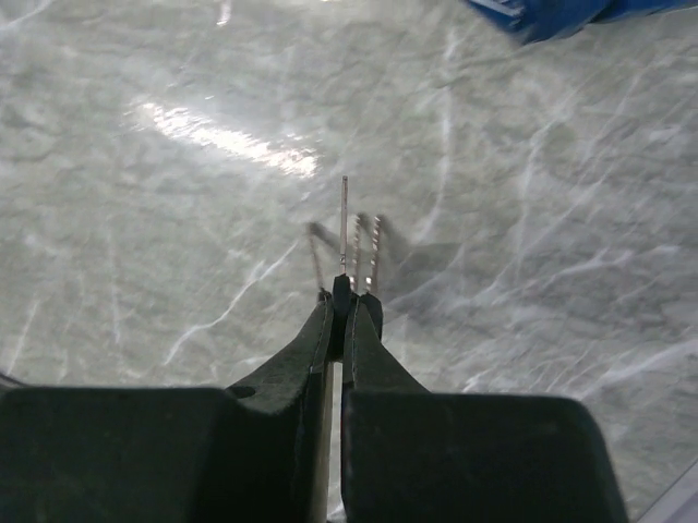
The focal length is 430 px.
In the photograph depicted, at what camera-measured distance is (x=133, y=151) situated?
0.208 m

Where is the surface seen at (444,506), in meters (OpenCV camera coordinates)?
(0.006, 0.017, 0.029)

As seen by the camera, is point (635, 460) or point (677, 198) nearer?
point (677, 198)

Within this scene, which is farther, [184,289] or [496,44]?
[184,289]

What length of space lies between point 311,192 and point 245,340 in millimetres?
98

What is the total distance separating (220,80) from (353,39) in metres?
0.061

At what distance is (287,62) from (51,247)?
0.607 feet

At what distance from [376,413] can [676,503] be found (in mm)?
262

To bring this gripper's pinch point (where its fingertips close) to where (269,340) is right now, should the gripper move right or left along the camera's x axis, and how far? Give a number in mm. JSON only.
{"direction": "left", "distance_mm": 42}

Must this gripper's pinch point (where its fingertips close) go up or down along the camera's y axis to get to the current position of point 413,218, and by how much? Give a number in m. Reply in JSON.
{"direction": "up", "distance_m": 0.036}

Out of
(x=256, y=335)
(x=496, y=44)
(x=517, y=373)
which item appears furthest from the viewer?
(x=256, y=335)

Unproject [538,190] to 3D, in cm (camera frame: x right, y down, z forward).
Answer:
(7.1, -2.7, 16.8)

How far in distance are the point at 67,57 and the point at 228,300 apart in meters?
0.137

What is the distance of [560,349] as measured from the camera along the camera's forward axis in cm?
19.3

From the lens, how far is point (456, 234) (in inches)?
7.23

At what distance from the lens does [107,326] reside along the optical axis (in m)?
0.265

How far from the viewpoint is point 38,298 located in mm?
271

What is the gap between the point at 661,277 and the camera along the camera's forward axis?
6.66 inches

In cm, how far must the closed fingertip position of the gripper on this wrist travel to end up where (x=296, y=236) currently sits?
6.6

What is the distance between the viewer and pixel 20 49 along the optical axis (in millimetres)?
201

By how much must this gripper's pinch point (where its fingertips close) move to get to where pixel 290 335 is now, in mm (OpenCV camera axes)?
(-30, 22, 80)

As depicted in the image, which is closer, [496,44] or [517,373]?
[496,44]

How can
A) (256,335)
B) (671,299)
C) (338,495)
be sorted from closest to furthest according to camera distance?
(338,495) < (671,299) < (256,335)

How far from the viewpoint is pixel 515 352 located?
7.85 inches

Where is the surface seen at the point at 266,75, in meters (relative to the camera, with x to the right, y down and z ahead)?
(-0.037, -0.076, 0.177)

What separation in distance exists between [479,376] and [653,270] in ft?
0.291

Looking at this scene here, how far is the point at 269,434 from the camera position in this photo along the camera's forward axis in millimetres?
46
